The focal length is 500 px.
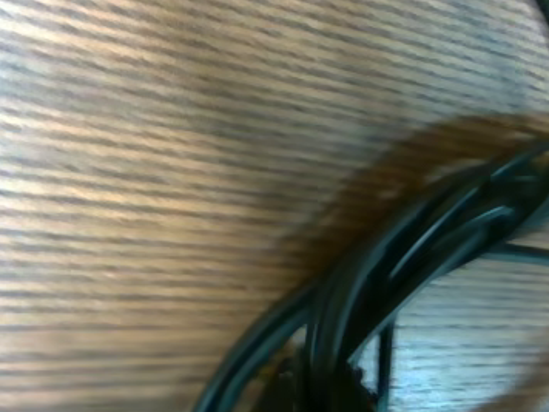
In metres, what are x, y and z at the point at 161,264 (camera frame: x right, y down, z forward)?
(-0.020, 0.010, 0.091)

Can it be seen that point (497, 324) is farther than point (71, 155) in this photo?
Yes

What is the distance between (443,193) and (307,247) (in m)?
0.03

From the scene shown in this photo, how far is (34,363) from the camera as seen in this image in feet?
0.29

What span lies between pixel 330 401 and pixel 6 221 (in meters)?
0.06

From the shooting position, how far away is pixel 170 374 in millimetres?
99

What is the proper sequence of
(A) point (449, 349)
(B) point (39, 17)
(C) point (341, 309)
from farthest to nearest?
(A) point (449, 349)
(C) point (341, 309)
(B) point (39, 17)

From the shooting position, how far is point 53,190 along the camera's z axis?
0.267ft

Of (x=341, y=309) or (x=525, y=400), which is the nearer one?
(x=341, y=309)

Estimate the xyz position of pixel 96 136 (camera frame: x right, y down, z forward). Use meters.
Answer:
(-0.027, -0.011, 0.081)

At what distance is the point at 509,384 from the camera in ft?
0.44

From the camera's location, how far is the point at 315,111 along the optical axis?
0.09 metres

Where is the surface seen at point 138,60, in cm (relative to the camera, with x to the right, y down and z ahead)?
(-2.1, -2.2, 7.9)

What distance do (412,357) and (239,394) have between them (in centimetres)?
4.3

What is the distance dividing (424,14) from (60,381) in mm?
94

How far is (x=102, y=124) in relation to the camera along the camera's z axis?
0.08 metres

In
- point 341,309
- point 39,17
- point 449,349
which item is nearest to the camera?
point 39,17

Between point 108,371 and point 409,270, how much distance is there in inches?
2.39

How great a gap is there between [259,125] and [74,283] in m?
0.04

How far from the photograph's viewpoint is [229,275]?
0.314 feet

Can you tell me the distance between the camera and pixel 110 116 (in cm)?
8.0

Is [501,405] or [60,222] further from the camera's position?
[501,405]

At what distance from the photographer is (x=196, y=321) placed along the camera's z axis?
97mm
